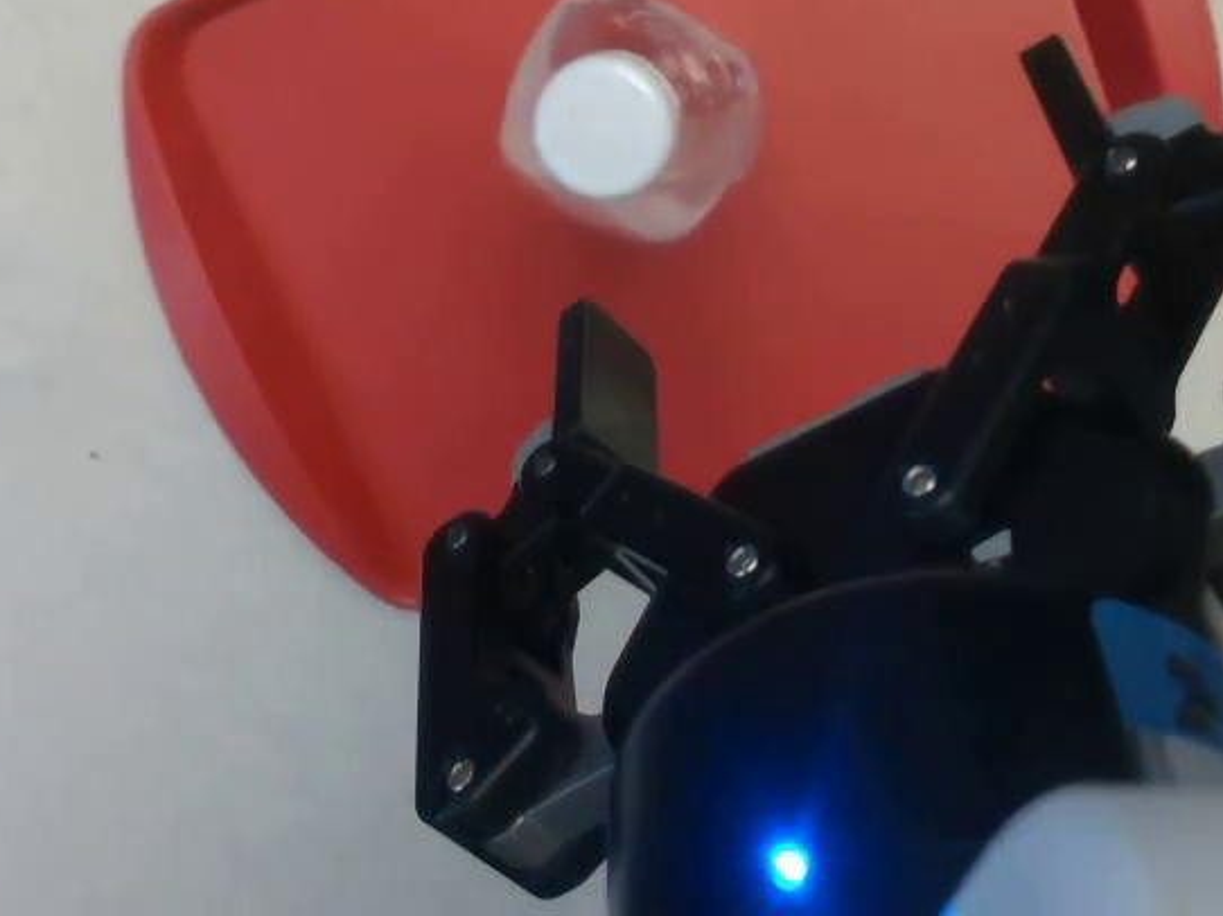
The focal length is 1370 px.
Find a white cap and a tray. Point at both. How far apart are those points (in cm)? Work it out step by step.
White cap: pixel (608, 113), depth ~ 30.2 cm
Tray: pixel (366, 285), depth ~ 54.7 cm
Offset in the image plane ~ 10.6 cm
Depth offset = 54.7 - 30.2 = 24.5 cm
Distance = sqrt(offset in the image plane**2 + depth offset**2) = sqrt(10.6**2 + 24.5**2) = 26.7 cm
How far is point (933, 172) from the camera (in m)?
0.518
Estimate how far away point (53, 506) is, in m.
0.584
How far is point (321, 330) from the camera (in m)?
0.552
